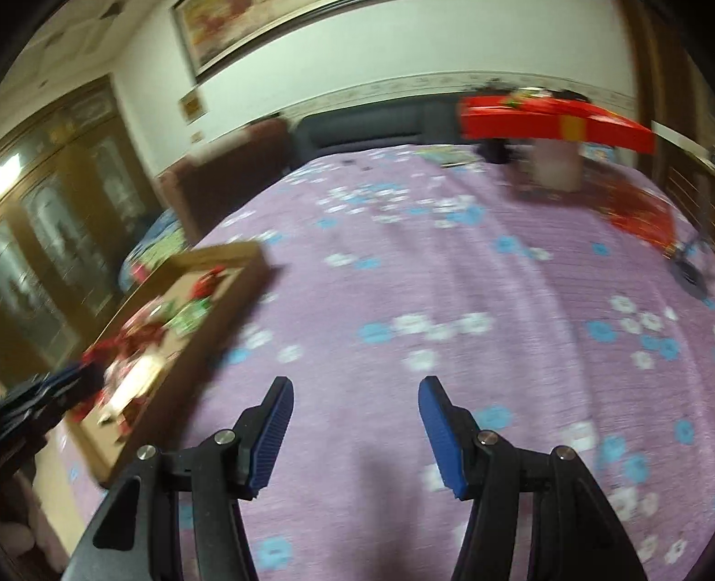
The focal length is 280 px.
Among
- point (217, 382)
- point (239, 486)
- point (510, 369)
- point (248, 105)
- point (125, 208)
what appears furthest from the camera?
point (125, 208)

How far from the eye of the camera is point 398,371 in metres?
0.186

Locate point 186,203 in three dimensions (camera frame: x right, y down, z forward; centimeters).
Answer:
(-83.5, -44.1, 114.8)

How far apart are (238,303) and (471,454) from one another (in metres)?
0.263

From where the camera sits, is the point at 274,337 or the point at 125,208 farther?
the point at 125,208

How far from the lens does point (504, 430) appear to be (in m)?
0.134

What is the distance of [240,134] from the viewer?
137.4 centimetres

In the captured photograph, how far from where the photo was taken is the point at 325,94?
1.495 metres

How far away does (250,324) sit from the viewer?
26.1 centimetres

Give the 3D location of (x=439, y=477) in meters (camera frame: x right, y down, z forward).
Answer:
(0.046, 0.101, 0.124)

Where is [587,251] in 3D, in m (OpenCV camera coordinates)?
(0.243, -0.046, 0.221)

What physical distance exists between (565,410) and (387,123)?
152.5 centimetres

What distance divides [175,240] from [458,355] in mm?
2131

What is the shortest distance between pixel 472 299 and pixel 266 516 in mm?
219

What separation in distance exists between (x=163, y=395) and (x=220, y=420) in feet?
0.176

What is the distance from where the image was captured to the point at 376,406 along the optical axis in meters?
0.170

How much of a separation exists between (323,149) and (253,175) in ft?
1.429

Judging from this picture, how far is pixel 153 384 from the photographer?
20.1 centimetres

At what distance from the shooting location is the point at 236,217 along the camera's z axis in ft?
1.635

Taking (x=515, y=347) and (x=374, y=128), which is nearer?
(x=515, y=347)

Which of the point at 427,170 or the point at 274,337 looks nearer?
the point at 274,337

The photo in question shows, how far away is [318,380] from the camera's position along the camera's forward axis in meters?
0.195

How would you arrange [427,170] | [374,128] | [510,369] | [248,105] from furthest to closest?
[248,105]
[374,128]
[427,170]
[510,369]
